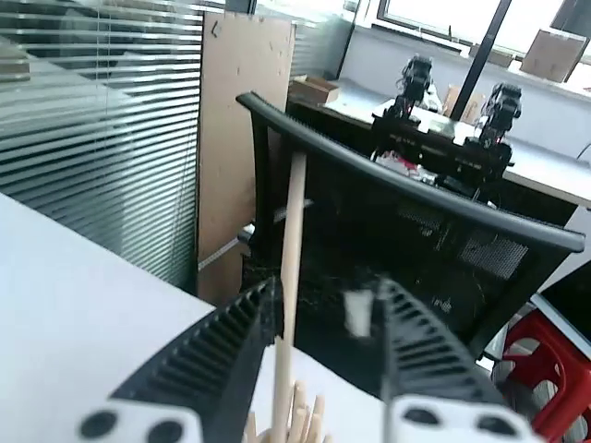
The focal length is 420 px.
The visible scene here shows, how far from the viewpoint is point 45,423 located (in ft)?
1.078

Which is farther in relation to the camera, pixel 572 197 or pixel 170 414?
pixel 572 197

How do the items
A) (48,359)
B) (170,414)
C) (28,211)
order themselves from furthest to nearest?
(28,211)
(48,359)
(170,414)

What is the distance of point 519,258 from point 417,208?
0.127 m

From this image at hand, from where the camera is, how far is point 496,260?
49.6 centimetres

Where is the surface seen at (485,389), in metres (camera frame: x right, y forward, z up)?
(0.037, 0.086, -0.035)

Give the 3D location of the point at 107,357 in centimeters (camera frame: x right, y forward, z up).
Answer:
(-18.4, 39.2, -12.7)

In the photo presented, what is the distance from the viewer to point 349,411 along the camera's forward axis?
1.314 ft

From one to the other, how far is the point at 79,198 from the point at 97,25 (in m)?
0.359

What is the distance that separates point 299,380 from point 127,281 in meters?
0.226

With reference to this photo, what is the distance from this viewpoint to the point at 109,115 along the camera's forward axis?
0.899 metres

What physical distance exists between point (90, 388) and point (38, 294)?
13.3 cm

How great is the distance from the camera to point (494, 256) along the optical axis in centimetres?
49.3

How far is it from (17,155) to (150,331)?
552mm

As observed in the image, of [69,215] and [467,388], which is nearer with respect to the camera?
[467,388]

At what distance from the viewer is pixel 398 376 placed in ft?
0.288

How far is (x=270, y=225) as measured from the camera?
2.358 ft

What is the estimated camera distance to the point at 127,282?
1.563 ft

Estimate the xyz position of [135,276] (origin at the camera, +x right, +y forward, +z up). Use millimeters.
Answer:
(-197, 488, -64)

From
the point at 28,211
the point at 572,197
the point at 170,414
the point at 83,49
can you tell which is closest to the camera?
the point at 170,414

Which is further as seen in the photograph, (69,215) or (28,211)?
(69,215)

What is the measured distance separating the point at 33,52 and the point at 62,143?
176 millimetres

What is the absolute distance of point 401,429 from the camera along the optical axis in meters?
0.072
